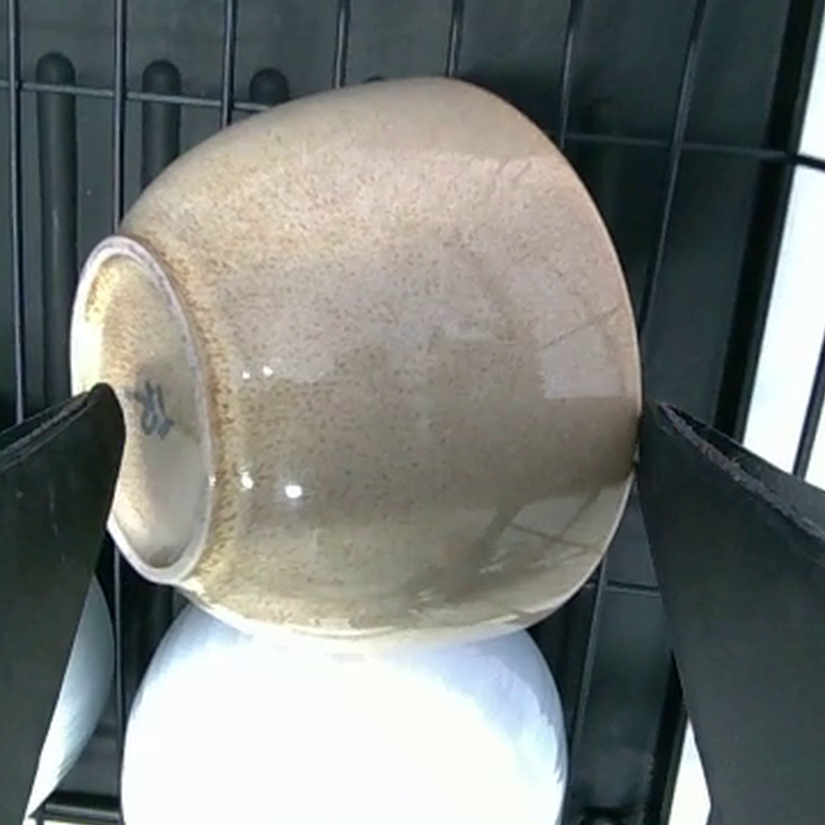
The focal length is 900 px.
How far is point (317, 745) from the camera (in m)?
0.192
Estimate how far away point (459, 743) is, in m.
0.199
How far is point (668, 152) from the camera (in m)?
0.232
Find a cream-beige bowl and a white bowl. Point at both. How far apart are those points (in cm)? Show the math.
Cream-beige bowl: at (358, 328), depth ≈ 13.2 cm
White bowl: at (271, 743), depth ≈ 19.3 cm
Gap across the image ≈ 9.4 cm
Depth gap = 19.3 − 13.2 = 6.1 cm
Distance = √(gap across the image² + depth gap²) = √(9.4² + 6.1²) = 11.2 cm
